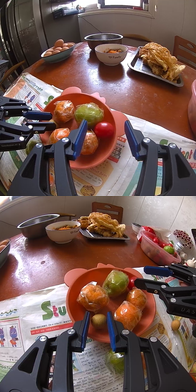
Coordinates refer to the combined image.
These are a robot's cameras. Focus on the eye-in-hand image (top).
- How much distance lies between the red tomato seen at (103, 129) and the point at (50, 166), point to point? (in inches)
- Just about 5.0 inches.
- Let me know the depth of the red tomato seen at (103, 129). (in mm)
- Around 131 millimeters.
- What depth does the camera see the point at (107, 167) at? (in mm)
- The point at (107, 167) sits about 117 millimeters away.
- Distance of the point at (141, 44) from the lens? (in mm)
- The point at (141, 44) sits about 852 millimeters away.
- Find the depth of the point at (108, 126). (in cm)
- The point at (108, 126) sits about 13.4 centimeters away.
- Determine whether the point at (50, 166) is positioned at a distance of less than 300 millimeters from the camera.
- Yes.
